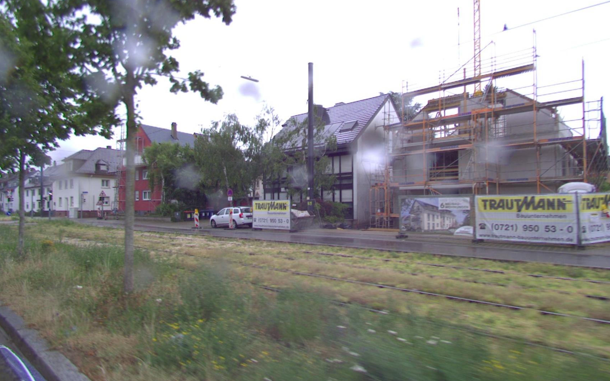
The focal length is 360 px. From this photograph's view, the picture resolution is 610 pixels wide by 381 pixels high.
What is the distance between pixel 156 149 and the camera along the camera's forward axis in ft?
139

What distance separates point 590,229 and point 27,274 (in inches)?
642

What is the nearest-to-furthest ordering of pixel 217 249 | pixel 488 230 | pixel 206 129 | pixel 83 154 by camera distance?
pixel 217 249 < pixel 488 230 < pixel 206 129 < pixel 83 154

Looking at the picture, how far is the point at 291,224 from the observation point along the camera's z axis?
841 inches

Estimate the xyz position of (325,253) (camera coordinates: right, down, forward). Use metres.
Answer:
(0.70, 2.03, 11.80)

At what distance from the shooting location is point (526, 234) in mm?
13288

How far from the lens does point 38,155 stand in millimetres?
8623

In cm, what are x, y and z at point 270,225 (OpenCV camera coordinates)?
(-213, 213, 2248)

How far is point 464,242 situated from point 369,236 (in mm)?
5229

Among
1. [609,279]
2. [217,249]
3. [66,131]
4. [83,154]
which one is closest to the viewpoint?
[609,279]

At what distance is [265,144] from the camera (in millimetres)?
29508

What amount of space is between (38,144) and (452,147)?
19.7 m

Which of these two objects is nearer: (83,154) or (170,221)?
(170,221)

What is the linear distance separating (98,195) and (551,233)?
62.7 m

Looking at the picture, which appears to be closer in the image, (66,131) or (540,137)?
(66,131)

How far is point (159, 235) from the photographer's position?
2020cm

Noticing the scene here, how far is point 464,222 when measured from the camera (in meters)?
14.8

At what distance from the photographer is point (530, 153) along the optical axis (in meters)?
20.7

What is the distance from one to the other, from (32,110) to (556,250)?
52.3 feet

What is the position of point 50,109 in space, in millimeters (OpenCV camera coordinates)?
(-6136, -1893, 8822)

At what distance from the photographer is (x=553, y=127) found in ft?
65.8

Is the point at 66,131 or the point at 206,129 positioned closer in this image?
the point at 66,131

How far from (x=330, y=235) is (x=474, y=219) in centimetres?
749
